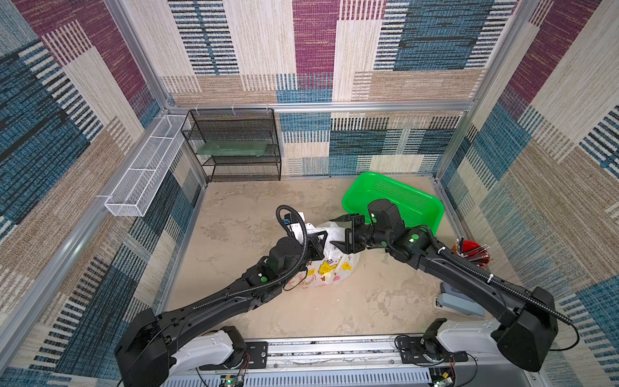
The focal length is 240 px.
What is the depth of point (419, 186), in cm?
119.5
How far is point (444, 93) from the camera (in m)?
0.945
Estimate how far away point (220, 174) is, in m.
1.240
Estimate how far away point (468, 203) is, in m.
1.053
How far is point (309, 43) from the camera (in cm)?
79.4
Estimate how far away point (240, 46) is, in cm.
79.7
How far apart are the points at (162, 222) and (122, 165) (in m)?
0.275
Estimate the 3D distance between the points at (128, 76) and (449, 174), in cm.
133.7
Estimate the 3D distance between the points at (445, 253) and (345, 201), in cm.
55.3
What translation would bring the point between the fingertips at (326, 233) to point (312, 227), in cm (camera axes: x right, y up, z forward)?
-4.2, 2.0, -1.5
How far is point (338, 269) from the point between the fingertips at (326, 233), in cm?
15.9
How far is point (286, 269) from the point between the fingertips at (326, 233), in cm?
21.3
